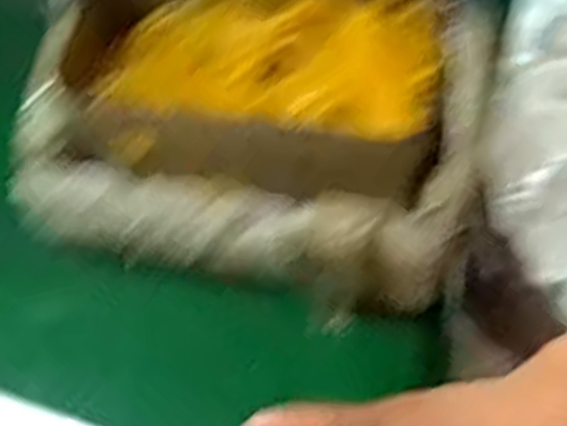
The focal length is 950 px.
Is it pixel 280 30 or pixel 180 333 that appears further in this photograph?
pixel 180 333

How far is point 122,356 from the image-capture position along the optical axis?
55.8 centimetres

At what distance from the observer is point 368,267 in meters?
0.402

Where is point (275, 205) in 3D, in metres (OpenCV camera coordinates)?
(-0.004, -0.003, 0.404)

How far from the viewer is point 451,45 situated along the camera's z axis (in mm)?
456

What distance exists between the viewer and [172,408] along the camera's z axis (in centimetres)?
55.3

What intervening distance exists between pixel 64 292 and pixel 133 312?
4.3 centimetres

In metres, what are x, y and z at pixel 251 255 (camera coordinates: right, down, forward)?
(-0.014, 0.019, 0.416)

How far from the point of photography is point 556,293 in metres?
0.566

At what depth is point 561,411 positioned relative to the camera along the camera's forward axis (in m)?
0.367

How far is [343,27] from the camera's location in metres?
0.440

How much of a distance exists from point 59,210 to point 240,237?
8.5 cm

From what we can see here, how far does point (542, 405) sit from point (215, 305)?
0.750 feet

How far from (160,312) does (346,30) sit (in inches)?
8.24

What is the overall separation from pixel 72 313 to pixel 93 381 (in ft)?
0.137

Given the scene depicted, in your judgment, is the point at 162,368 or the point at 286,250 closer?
the point at 286,250

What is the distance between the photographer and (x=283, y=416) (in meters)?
0.393

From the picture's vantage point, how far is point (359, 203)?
0.400 metres

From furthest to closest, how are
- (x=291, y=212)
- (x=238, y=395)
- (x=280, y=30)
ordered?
(x=238, y=395) → (x=280, y=30) → (x=291, y=212)

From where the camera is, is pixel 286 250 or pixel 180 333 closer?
pixel 286 250

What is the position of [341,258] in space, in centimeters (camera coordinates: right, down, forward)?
(2.5, 1.9, 40.2)

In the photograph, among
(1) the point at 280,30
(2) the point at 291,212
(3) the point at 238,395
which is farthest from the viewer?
(3) the point at 238,395

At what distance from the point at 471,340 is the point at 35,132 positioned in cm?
32.7
